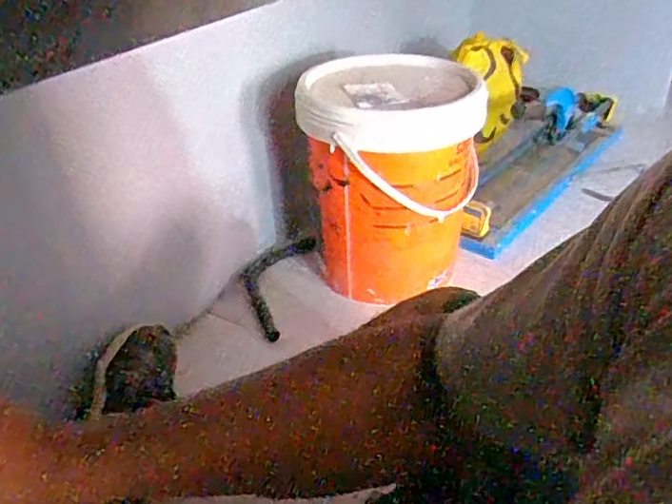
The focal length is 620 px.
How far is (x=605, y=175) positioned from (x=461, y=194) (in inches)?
24.73

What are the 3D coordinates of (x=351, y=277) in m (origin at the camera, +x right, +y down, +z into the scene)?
(0.027, 0.043, 1.064)

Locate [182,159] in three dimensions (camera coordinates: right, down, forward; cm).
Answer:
(-26.0, -15.7, 104.7)

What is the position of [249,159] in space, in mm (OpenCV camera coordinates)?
(-146, -157, 1052)

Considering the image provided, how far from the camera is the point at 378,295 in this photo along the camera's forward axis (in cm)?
109.3

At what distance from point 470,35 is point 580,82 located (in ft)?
1.376

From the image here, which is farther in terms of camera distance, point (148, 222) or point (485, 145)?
point (485, 145)

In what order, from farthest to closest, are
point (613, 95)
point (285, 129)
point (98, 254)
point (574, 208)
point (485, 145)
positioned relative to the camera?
point (613, 95) > point (485, 145) > point (574, 208) > point (98, 254) > point (285, 129)

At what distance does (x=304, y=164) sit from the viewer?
3.410ft

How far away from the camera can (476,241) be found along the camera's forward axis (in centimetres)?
124.2

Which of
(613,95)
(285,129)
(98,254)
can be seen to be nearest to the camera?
(285,129)

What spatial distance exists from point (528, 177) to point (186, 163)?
932 millimetres

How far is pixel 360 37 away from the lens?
149.1 cm

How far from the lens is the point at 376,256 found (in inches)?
41.20

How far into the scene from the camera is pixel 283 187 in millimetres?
1086

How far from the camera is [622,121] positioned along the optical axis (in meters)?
1.739

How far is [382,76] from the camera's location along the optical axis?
45.83 inches

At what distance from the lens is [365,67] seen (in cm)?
113.8

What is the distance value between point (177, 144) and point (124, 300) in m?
0.325

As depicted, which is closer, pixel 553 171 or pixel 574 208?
pixel 574 208

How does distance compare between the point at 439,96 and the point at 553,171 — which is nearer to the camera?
the point at 439,96

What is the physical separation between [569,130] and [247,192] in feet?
3.052

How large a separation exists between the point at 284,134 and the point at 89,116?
30.7 cm
